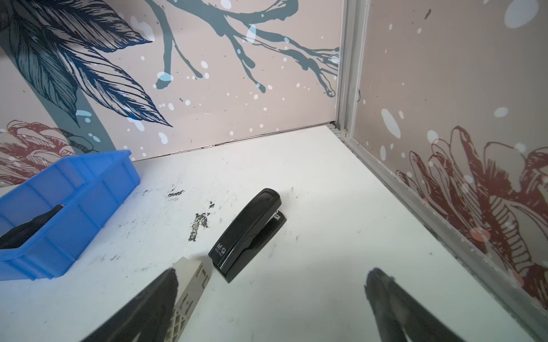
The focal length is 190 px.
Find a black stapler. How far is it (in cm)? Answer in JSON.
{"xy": [249, 233], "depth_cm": 20.9}
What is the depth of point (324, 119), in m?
0.518
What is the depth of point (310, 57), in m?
0.436
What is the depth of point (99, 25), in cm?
35.4
